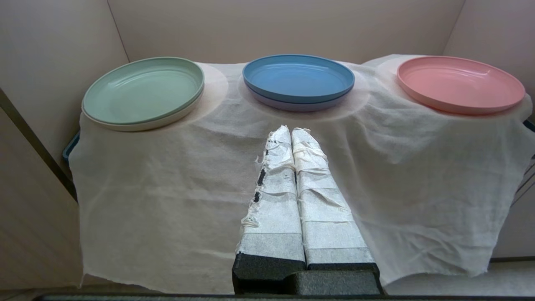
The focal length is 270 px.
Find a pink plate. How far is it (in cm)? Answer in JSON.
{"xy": [459, 86], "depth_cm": 49.4}
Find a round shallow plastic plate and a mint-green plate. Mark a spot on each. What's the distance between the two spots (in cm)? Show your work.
Round shallow plastic plate: at (294, 78), depth ≈ 49.3 cm
Mint-green plate: at (147, 89), depth ≈ 46.7 cm
Difference in the image plane ≈ 25.7 cm
Depth difference = 49.3 − 46.7 = 2.6 cm
Straight-line distance = √(difference in the image plane² + depth difference²) = √(25.7² + 2.6²) = 25.8 cm
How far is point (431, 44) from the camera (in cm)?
68.4
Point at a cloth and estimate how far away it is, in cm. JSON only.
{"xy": [428, 165], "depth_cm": 43.9}
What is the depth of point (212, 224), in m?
0.42
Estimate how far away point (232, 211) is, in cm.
42.1
